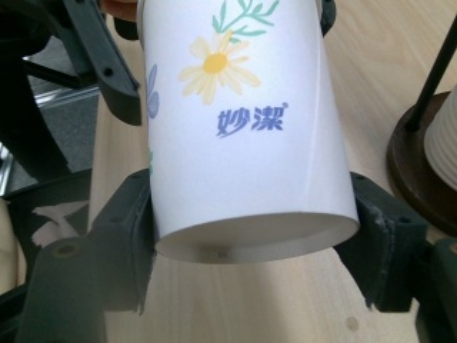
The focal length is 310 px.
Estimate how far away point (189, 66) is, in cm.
6.6
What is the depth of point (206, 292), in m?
0.179
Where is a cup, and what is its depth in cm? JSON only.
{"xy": [253, 203], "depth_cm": 5.6}
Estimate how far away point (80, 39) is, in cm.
9.5
